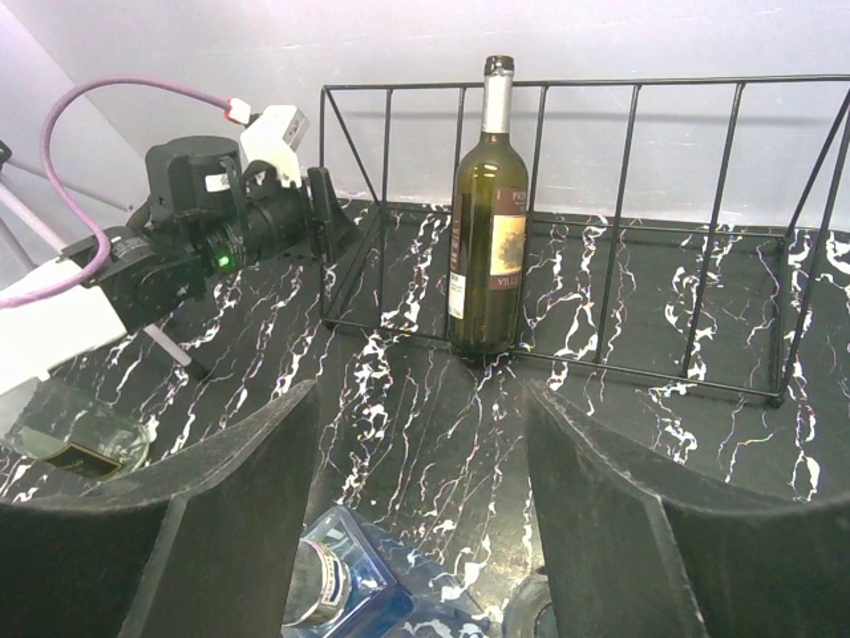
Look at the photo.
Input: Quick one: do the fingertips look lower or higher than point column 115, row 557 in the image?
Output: Higher
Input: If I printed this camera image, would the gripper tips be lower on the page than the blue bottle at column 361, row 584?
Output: No
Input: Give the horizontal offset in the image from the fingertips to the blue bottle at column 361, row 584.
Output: 2.7cm to the left
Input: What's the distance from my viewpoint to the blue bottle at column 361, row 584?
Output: Around 23.5cm
